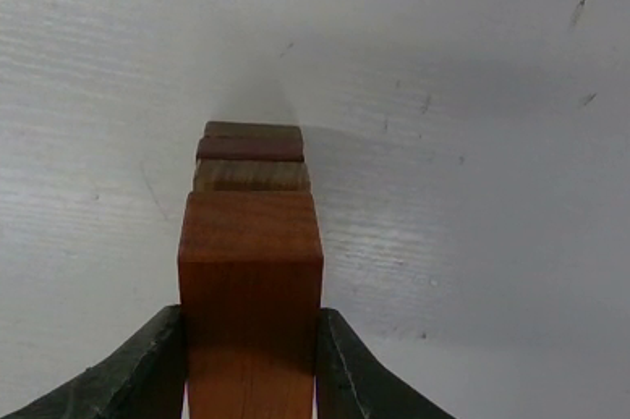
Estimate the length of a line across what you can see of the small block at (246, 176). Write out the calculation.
Physical size ~ 2.9 cm
Edge pixels: (195, 176), (308, 176)
Size in the image = 308 - 195 = 113 px
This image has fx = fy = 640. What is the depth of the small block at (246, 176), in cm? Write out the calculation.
Depth = focal length * physical size / size in the image = 640 * 2.9 / 113 = 16.4 cm
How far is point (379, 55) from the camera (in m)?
0.192
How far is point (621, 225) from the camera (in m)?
0.221
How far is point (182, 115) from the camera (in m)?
0.198
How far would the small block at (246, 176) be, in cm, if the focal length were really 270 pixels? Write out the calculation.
Depth = focal length * physical size / size in the image = 270 * 2.9 / 113 = 6.9 cm
